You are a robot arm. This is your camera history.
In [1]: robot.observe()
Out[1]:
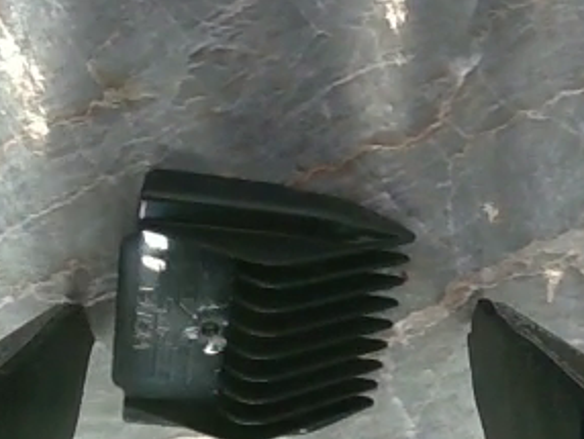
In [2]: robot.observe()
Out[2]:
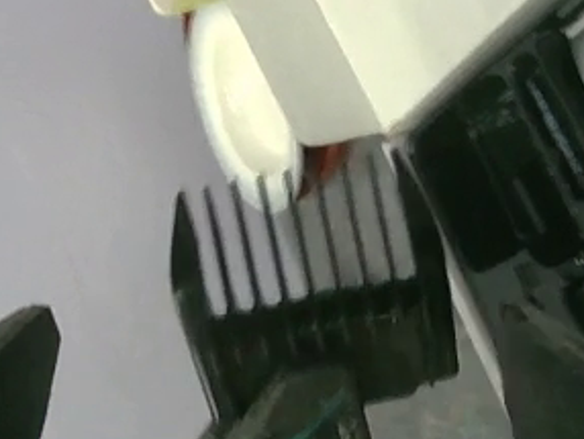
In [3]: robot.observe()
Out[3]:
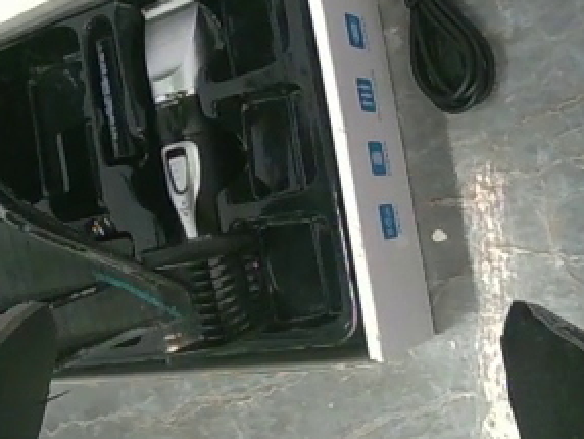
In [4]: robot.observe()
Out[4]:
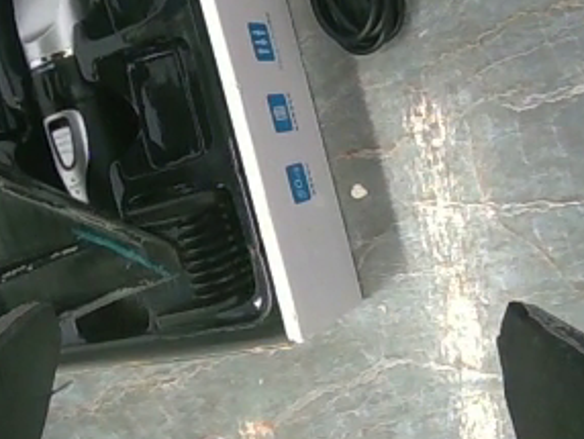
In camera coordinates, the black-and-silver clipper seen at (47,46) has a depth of 35.1 cm.
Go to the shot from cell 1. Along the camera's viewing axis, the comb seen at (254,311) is 14.0 cm out.
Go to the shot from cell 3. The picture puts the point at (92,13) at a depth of 42.5 cm.
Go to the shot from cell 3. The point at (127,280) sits 30.9 cm from the camera.
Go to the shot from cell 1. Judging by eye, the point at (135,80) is 13.3 cm from the camera.
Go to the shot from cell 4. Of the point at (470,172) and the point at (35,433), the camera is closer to the point at (35,433).
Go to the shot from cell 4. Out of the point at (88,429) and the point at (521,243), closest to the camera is the point at (521,243).
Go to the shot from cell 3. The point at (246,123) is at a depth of 39.0 cm.
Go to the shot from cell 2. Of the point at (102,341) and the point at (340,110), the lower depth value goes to the point at (340,110).
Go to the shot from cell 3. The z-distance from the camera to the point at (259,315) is 38.7 cm.
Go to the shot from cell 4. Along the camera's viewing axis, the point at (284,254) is 30.2 cm out.
